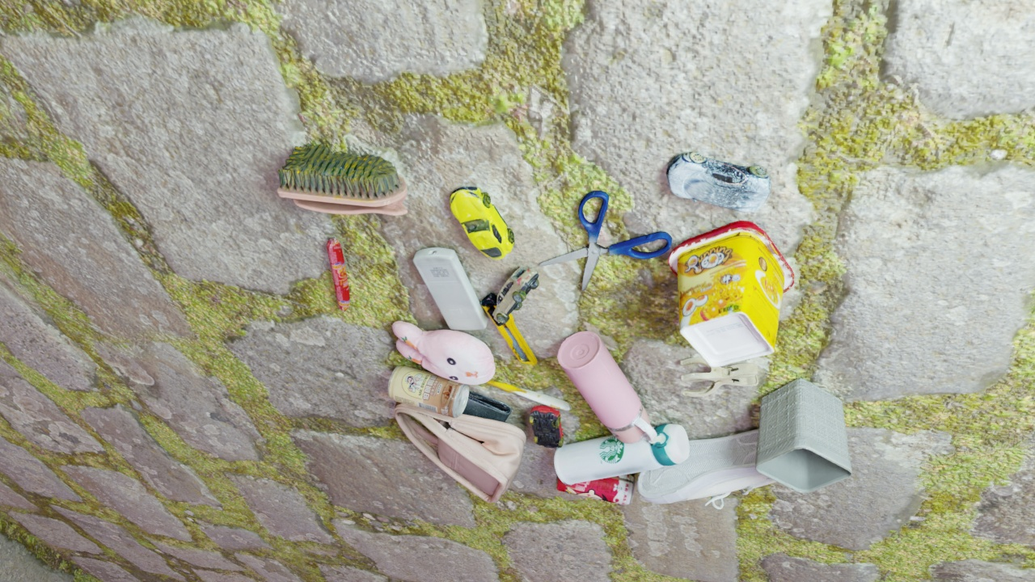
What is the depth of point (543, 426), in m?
1.177
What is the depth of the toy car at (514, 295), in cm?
95.4
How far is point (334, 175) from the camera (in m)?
0.825
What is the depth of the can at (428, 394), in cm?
115.4
